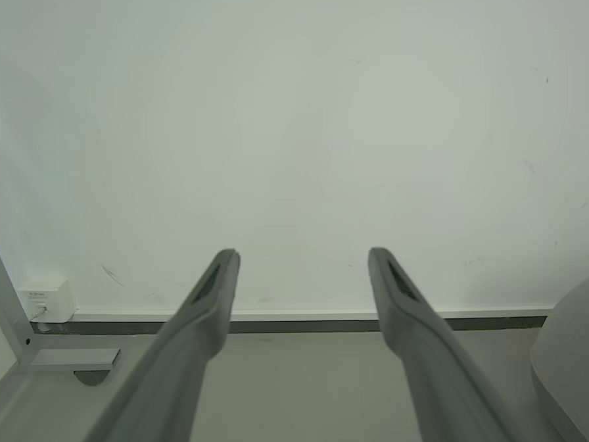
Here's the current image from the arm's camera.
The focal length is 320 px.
Say the depth of point (452, 189). (Unit: centimetres) -> 65.4 cm.
How much more depth does point (525, 304) have than point (87, 360) in centimetres? -> 17.8 cm.
Determine whether point (152, 257) is positioned at a distance of less than 30 cm from the camera. -> No.
I want to know how far point (454, 171) is from the camera. (Unit: centimetres) -> 63.9 cm.
Guess how far point (327, 362) is from the lens. (Unit: centimetres) -> 71.3 cm.
From where this photo was taken, how far away is point (43, 273) in centimetres? -> 70.2 cm.
How far does point (525, 304) sit from point (152, 257) in centimetres? -> 91.5 cm.
